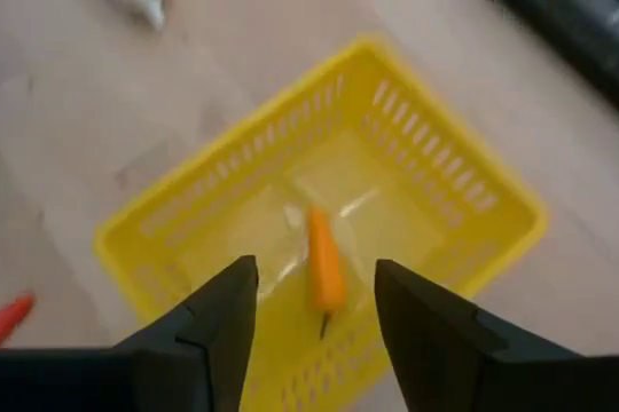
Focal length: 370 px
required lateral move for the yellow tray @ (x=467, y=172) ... right
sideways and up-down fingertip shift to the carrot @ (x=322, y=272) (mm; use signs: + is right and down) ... (8, 36)
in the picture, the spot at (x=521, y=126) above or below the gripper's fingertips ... above
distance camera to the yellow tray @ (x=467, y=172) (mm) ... 161
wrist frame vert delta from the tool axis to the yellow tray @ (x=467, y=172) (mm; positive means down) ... -14
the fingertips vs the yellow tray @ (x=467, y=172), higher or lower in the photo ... lower
